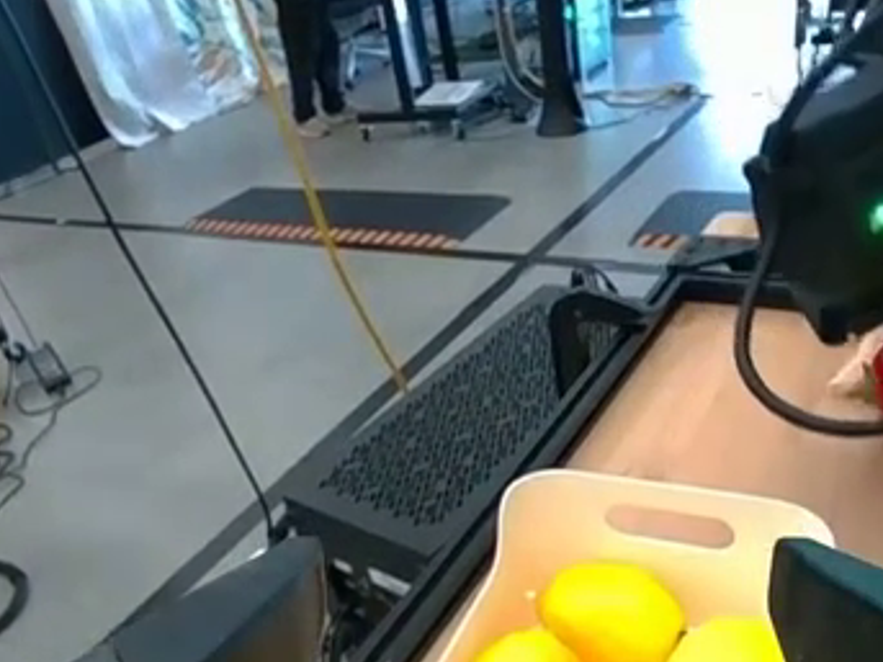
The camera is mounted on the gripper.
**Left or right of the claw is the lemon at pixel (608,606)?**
Right, judging by the image.

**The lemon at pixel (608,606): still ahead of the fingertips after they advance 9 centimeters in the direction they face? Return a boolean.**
True

